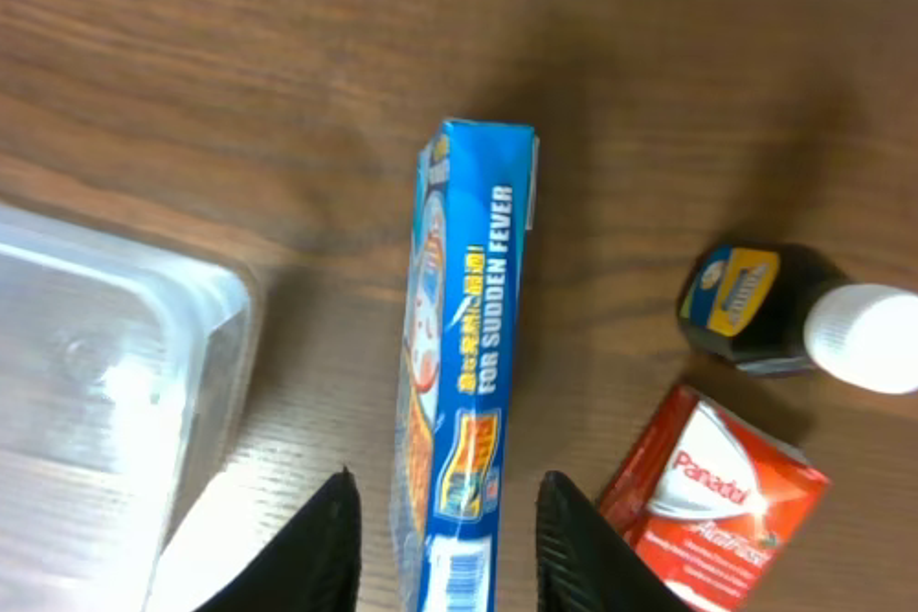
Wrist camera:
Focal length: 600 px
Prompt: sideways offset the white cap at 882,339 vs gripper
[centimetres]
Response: 12.2 cm right, more or less.

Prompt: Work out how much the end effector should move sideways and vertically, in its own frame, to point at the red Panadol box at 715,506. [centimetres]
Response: The gripper should go 11.3 cm right and 11.3 cm down.

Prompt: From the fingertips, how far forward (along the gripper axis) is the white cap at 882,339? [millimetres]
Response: About 76 mm.

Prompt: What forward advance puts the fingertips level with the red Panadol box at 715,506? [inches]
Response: 4.8 in from the fingertips.

